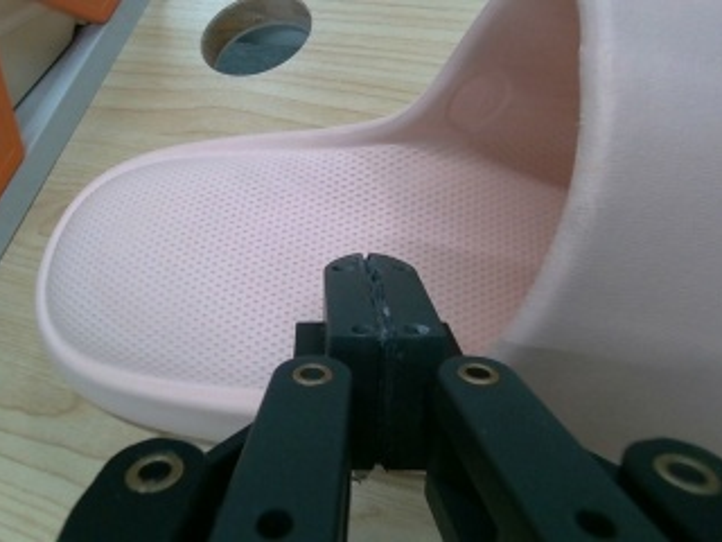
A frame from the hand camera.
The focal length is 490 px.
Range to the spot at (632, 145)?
7.8 cm
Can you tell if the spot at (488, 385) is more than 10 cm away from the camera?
no
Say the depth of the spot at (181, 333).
12.4 cm
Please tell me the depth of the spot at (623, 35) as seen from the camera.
7.9 cm
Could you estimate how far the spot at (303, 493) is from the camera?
5.1 cm
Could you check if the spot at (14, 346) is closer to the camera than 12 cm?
no
